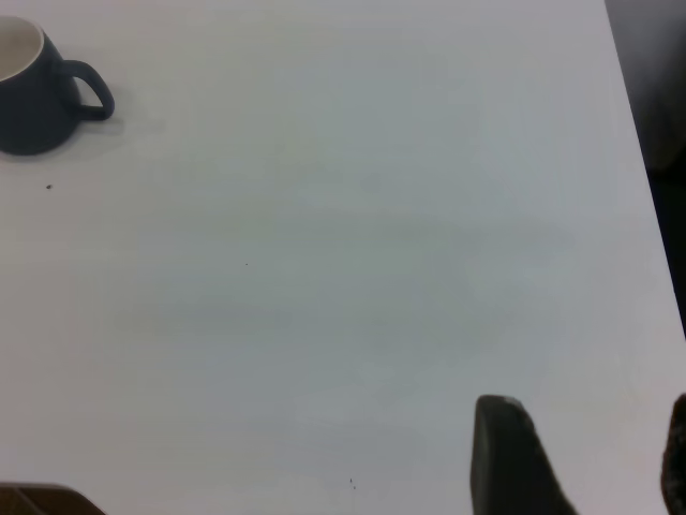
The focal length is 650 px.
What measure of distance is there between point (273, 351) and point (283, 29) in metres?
0.349

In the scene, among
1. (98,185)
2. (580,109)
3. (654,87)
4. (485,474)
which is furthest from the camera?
(654,87)

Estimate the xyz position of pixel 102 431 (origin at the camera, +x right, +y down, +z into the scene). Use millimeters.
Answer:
(-167, 120, 469)

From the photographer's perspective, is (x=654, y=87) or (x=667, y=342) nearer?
(x=667, y=342)

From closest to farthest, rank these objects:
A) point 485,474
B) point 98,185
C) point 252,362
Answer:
point 485,474 < point 252,362 < point 98,185

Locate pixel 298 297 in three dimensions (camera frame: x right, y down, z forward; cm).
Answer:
(-3.1, 2.8, 52.3)

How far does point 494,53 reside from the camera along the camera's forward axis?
65.8cm

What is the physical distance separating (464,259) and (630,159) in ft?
0.628

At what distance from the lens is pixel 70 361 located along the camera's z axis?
494 mm

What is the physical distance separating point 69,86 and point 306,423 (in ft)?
1.134

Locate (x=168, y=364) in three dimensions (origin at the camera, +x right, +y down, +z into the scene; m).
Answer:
(-0.127, 0.076, 0.494)

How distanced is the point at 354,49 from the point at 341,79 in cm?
4.3

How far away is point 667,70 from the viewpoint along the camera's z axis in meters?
0.946

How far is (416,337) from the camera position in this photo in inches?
20.01

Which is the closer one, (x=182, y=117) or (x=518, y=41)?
(x=182, y=117)

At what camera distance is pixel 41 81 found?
20.64 inches

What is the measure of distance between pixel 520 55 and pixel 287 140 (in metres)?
0.254

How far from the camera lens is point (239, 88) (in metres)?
0.629

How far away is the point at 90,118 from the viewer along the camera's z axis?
59.5 centimetres

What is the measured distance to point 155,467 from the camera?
458 mm

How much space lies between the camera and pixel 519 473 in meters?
0.096

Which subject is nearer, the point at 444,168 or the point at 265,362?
the point at 265,362

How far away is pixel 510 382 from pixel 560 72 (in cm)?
33.0
